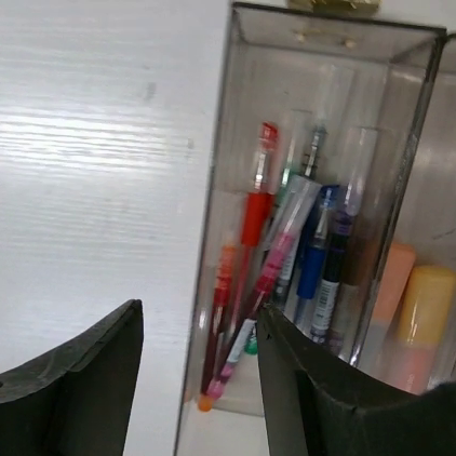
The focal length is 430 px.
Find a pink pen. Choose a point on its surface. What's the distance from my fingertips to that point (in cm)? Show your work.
Where the fingertips would meet: pixel (198, 310), depth ≈ 14.9 cm
Pink pen: pixel (297, 210), depth ≈ 22.3 cm
Ahead = object depth - fingertip depth = 22.3 - 14.9 = 7.4 cm
Right of the fingertips ≈ 4.9 cm
Down from the fingertips ≈ -4.3 cm
Total distance = √(ahead² + right² + down²) = √(7.4² + 4.9² + (-4.3)²) = 9.9 cm
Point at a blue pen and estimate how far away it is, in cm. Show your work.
Position in the image: (317, 247)
Opposite edges: (301, 323), (328, 186)
Size in pixels = √((328 - 301)² + (323 - 186)²) = 140 px
Physical size ≈ 8.1 cm
Distance = focal length · physical size / size in pixels = 430 · 8.1 / 140 = 24.9 cm
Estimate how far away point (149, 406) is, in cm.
28.6
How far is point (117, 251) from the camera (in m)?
0.256
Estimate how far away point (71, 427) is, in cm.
7.9
